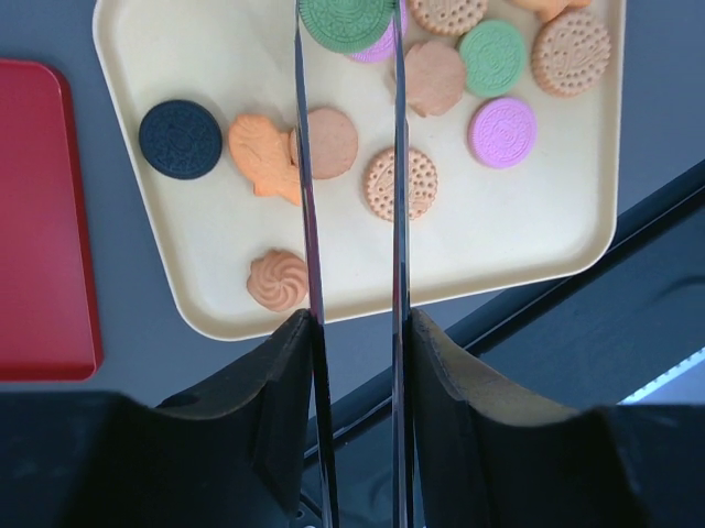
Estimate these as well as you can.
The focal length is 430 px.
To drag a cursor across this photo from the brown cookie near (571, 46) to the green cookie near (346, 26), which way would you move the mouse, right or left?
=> Left
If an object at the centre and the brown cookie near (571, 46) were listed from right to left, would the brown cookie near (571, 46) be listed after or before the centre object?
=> Before
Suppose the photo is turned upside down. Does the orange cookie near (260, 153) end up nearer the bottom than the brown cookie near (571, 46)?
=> No
